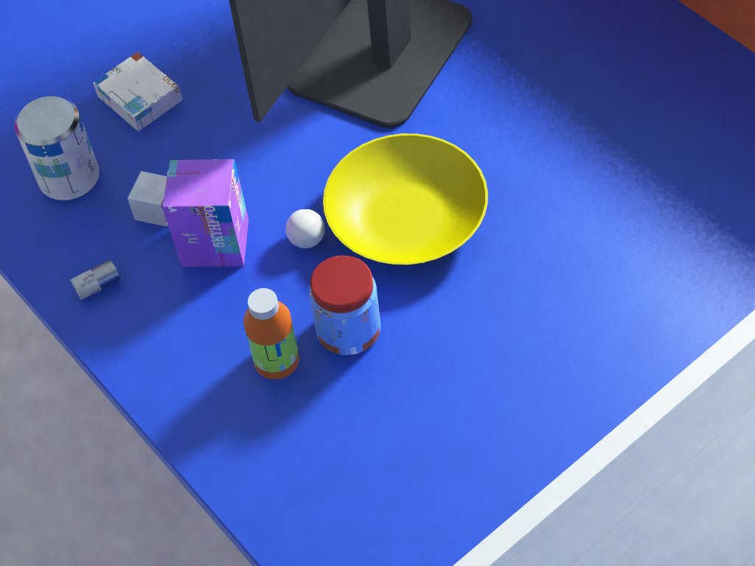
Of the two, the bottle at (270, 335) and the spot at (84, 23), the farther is the spot at (84, 23).
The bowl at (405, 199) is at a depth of 1.6 m.
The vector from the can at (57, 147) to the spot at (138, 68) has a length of 0.2 m.
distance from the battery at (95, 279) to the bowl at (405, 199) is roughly 0.4 m
